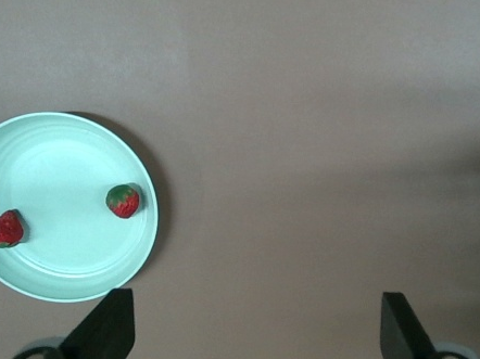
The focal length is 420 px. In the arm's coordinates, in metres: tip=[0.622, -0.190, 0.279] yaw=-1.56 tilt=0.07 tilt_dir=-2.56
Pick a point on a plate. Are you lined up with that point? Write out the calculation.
Plate: at (54, 162)
Where the gripper would land: (264, 176)
Offset right in the picture ≈ -0.214 m
Offset up in the picture ≈ 0.022 m
Picture right, in the arm's axes = (cos(yaw), sin(yaw)) = (cos(-1.56), sin(-1.56)) = (0.011, -1.000)
Picture up, in the arm's axes = (-sin(yaw), cos(yaw)) = (1.000, 0.011)
Move = offset right * picture right + offset up * picture up = -0.214 * (0.011, -1.000) + 0.022 * (1.000, 0.011) = (0.020, 0.214) m
Goal = tip + move = (0.622, -0.190) + (0.020, 0.214) = (0.642, 0.024) m
Length of the move = sqrt(0.020^2 + 0.214^2) = 0.215 m
Lined up (within 0.02 m)? 0.215 >= 0.02, so no
